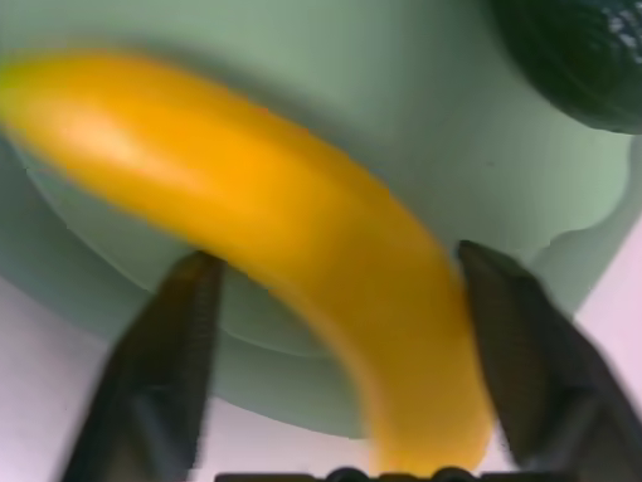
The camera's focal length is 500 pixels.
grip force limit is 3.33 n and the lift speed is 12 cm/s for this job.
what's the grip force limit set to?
3.33 n
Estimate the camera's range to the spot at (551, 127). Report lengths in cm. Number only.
15.4
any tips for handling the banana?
grip it gently around the middle and lift it slowly so it doesn't slip or get squashed.
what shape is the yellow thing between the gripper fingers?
long and curved
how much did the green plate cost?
can't tell from the photo
